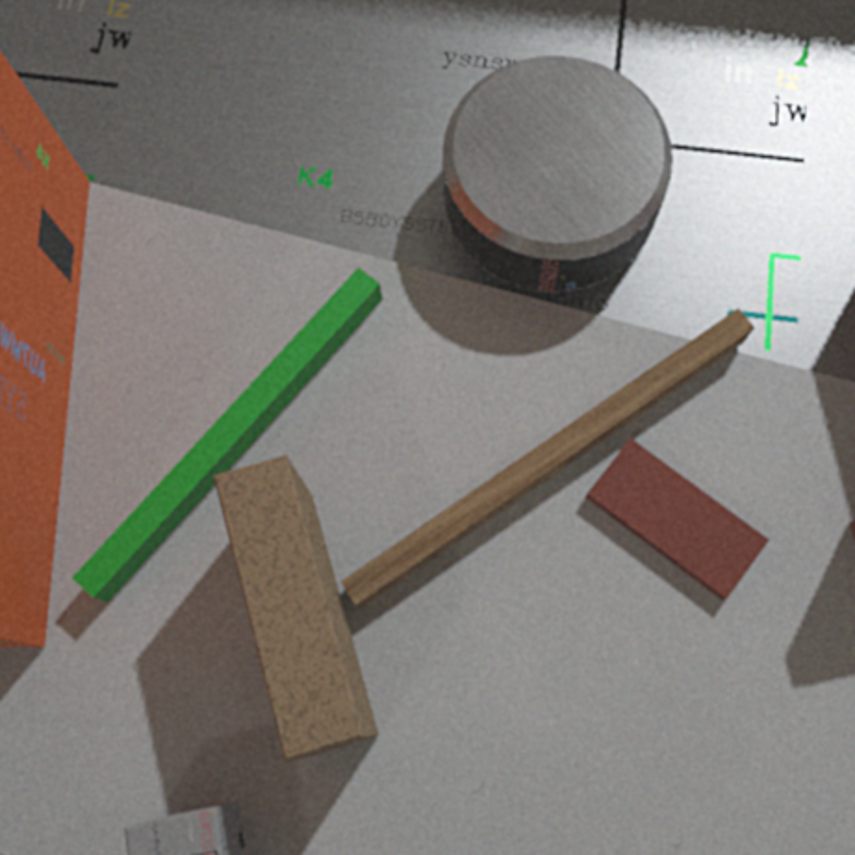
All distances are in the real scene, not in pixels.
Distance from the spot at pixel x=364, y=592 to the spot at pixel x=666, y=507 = 11.1 centimetres
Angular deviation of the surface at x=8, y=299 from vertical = 0 deg
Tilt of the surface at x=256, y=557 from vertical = 90 deg
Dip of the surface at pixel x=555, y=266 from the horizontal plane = 88 deg
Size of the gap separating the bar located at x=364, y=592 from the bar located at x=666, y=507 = 0.6 centimetres
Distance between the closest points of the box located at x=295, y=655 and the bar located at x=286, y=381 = 1.8 centimetres
